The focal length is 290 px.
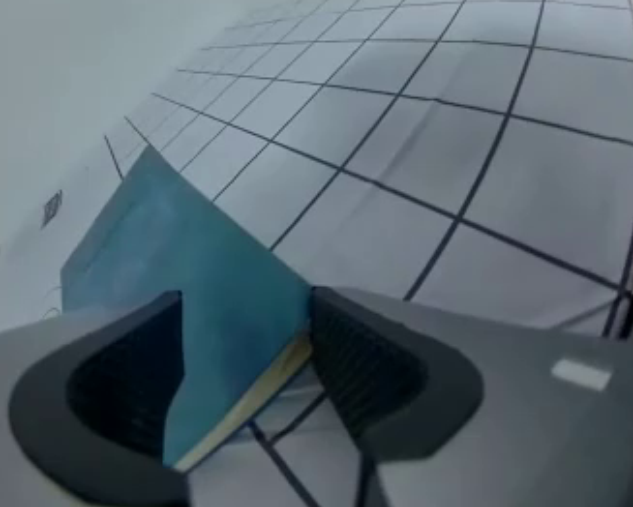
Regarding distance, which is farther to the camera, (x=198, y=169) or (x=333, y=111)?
(x=198, y=169)

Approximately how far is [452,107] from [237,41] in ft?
1.221

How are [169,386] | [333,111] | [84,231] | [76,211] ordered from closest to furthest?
1. [169,386]
2. [333,111]
3. [84,231]
4. [76,211]

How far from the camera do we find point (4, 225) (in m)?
0.355

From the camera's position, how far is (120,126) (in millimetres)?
378

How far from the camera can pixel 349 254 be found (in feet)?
0.452

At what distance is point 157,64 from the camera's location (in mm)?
399

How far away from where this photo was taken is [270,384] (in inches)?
4.75

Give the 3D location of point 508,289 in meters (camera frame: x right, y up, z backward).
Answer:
(0.070, -0.016, -0.107)

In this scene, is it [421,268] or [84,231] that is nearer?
[421,268]

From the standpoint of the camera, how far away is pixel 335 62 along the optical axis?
216mm

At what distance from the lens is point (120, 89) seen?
38.0 cm

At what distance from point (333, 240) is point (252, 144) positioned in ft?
0.373

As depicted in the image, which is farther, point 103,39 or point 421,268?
point 103,39

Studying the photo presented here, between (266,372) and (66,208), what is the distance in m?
0.380

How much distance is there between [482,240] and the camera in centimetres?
11.7

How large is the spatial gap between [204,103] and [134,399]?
30.6 centimetres

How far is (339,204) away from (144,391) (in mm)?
117

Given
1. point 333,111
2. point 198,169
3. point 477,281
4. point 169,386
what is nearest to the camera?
point 169,386

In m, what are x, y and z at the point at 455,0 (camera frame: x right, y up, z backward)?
(0.139, 0.209, -0.191)

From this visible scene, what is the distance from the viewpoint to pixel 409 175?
14.3 centimetres

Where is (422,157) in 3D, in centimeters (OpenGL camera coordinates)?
(5.6, 4.6, -14.4)

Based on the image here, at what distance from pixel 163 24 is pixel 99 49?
12.9 centimetres
